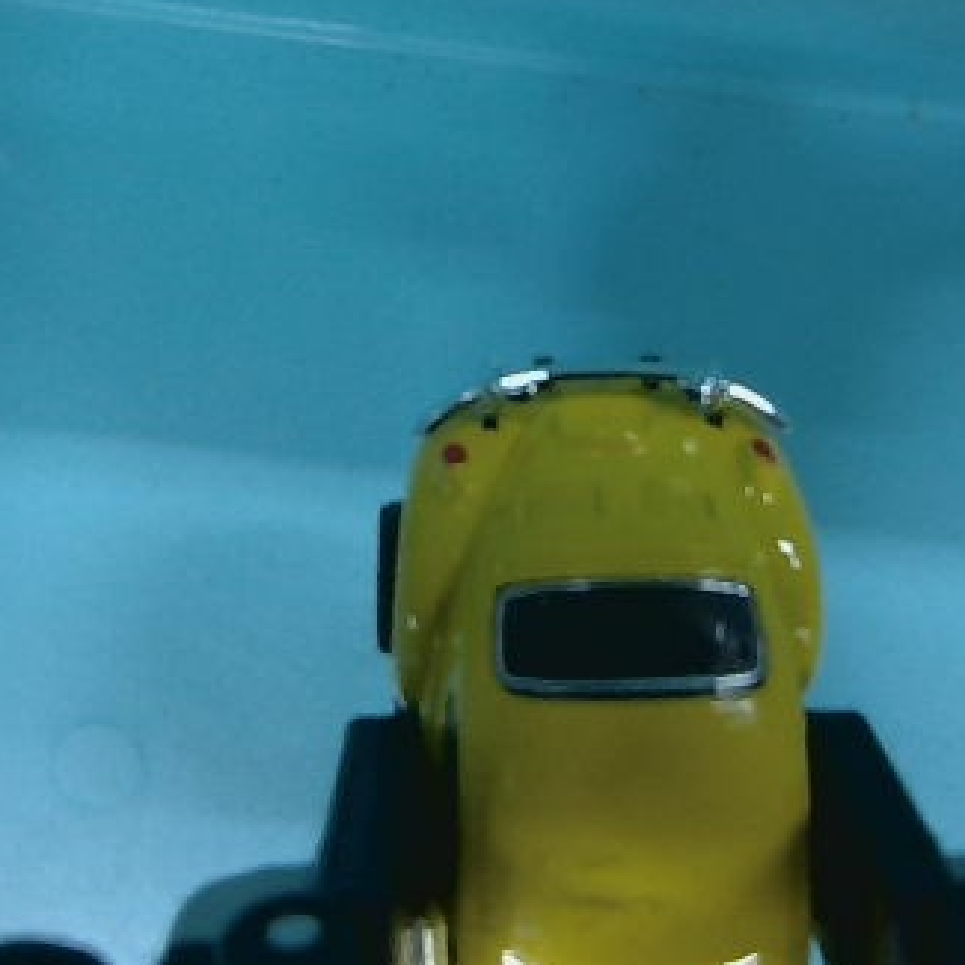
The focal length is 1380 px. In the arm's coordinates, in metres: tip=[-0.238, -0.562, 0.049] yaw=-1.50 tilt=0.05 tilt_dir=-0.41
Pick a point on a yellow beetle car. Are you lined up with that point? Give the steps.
Yellow beetle car: pixel (616, 684)
Spot straight below the gripper: (603, 794)
Error right in the image: about 0.000 m
Error up in the image: about 0.022 m
Image right, in the arm's axes = (cos(yaw), sin(yaw)) = (cos(-1.50), sin(-1.50)) = (0.071, -0.997)
Image up, in the arm's axes = (-sin(yaw), cos(yaw)) = (0.997, 0.071)
Move = error right * image right + error up * image up = 0.000 * (0.071, -0.997) + 0.022 * (0.997, 0.071) = (0.022, 0.002) m
New position = tip + move = (-0.238, -0.562) + (0.022, 0.002) = (-0.216, -0.560) m
Distance to move = sqrt(0.022^2 + 0.002^2) = 0.022 m
Lined up (within 0.02 m)? 0.022 >= 0.02, so no
